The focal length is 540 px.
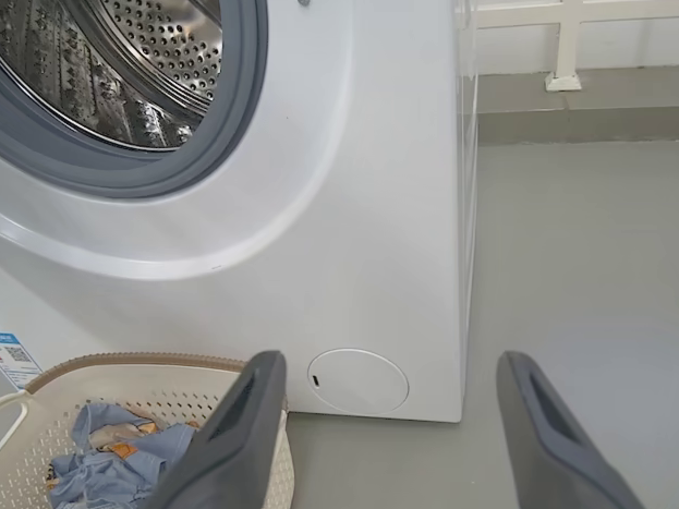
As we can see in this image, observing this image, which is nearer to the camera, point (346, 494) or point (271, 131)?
point (271, 131)

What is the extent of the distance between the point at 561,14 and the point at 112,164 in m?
0.892

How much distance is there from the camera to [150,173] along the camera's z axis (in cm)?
46.1

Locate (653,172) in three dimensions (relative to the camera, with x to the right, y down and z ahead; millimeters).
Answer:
(548, -144, 923)

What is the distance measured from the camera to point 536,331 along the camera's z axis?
656 millimetres

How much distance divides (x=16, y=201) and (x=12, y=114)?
0.076m

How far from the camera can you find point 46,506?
519 millimetres

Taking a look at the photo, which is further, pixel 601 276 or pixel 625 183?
pixel 625 183

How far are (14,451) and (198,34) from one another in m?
0.498

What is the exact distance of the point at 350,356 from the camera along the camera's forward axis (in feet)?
1.688

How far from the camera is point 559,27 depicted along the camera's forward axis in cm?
102.4

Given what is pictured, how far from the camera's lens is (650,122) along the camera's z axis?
1.009 metres

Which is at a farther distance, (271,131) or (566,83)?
(566,83)

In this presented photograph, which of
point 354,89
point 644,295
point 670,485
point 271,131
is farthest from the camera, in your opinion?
point 644,295

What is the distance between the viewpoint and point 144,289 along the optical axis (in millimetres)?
519

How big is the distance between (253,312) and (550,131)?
0.791 metres

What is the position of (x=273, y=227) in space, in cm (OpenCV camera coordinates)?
(-5.5, -2.2, 45.1)

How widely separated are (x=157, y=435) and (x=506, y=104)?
88.7 cm

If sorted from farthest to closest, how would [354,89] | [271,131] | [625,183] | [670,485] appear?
[625,183] → [670,485] → [271,131] → [354,89]

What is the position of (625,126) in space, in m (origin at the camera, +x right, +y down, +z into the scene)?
(0.548, -0.247, 1.021)

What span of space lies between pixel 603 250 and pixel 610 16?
51.2cm

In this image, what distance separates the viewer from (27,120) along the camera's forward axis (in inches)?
19.19

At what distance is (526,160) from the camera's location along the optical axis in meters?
1.027
